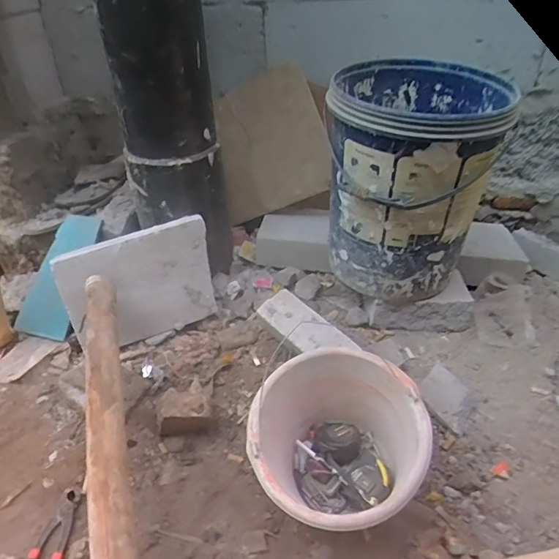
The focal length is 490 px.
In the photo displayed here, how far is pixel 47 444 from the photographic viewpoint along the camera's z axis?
809mm

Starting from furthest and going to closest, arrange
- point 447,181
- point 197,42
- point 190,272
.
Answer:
1. point 190,272
2. point 197,42
3. point 447,181

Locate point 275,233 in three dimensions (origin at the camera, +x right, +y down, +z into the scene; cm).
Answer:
(-0.9, -10.4, 110.9)

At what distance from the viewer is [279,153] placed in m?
1.15

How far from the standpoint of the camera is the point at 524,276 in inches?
44.34

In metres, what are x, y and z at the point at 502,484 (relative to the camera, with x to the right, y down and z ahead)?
(0.348, 0.320, 0.765)

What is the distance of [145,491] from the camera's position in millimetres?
757

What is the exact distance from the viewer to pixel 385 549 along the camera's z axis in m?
0.70

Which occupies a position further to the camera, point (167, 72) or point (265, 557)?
point (167, 72)

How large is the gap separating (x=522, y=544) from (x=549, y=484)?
0.388 ft

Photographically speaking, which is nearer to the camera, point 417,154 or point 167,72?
point 417,154

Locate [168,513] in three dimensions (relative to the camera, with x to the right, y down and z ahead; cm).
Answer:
(-16.5, 34.8, 72.7)

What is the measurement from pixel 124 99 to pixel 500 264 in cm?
82.0

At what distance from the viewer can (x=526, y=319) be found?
993mm

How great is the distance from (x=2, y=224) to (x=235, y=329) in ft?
1.93

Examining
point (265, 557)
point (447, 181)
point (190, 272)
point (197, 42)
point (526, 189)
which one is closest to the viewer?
point (265, 557)

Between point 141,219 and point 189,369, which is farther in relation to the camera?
point 141,219

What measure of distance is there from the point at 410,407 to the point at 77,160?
3.289 ft

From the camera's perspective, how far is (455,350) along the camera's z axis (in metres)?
0.94

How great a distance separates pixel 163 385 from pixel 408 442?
43.9 cm

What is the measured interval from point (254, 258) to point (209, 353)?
0.967ft

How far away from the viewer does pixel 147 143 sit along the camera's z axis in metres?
0.93

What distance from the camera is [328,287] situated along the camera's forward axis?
1055 millimetres
